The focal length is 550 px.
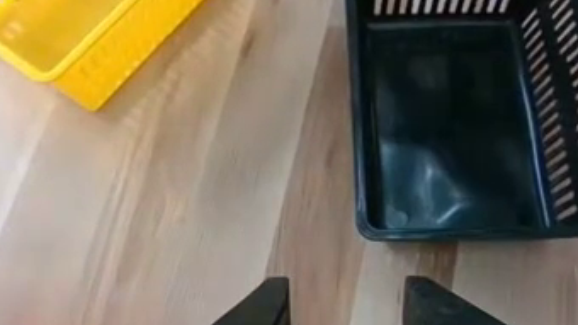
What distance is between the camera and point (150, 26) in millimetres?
298

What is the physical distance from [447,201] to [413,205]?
0.017m

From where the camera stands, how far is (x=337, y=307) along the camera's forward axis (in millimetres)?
256

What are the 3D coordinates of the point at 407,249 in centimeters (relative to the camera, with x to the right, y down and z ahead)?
(5.8, 4.3, 26.6)

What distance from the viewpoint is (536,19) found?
29.5 cm

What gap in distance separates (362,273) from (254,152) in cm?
8.5

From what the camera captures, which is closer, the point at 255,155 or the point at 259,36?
the point at 255,155

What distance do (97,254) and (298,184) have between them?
4.18 inches

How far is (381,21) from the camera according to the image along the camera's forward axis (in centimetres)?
31.7

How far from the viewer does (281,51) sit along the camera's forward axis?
0.318 meters

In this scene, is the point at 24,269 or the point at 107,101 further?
the point at 107,101

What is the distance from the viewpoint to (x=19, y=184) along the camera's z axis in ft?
0.952

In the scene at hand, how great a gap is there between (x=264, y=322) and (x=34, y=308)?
0.222m

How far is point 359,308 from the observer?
0.837 ft

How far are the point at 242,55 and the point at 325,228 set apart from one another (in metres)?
0.113

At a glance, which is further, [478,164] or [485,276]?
[478,164]

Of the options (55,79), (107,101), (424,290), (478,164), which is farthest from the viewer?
(107,101)

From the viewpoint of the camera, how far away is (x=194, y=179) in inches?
11.32

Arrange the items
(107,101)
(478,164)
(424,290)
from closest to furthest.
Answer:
(424,290) < (478,164) < (107,101)

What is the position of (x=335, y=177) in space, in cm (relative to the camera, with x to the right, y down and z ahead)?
(2.4, 0.8, 28.4)

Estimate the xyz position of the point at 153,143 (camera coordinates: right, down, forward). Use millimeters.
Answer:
(-72, -10, 297)

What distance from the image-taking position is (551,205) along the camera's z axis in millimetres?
265

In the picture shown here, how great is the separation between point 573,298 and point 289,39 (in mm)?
202
